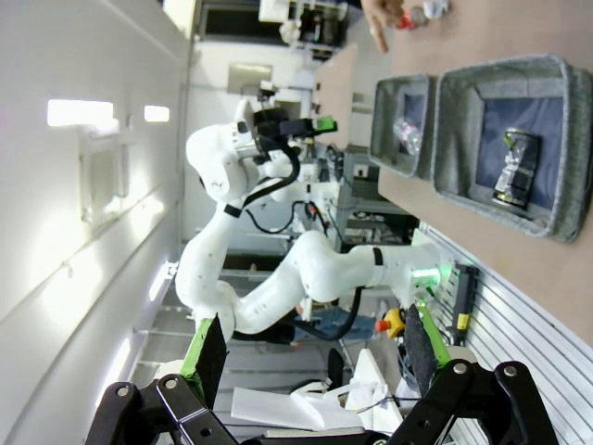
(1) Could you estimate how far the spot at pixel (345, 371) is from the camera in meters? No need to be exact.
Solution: ~3.3 m
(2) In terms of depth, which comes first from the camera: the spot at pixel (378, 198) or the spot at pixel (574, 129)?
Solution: The spot at pixel (574, 129)
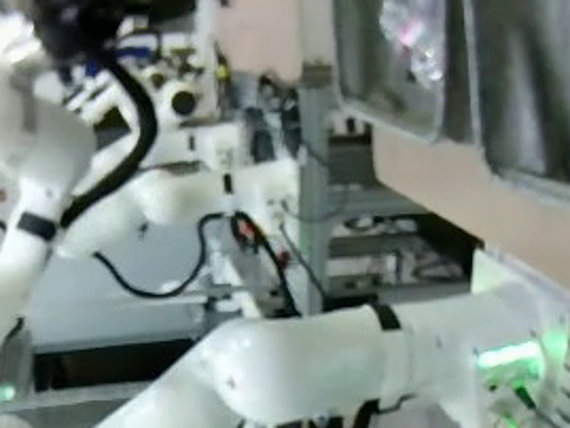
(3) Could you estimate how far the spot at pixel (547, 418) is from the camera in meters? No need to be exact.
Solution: ~0.9 m
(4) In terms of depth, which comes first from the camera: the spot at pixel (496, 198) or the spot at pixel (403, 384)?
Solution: The spot at pixel (496, 198)
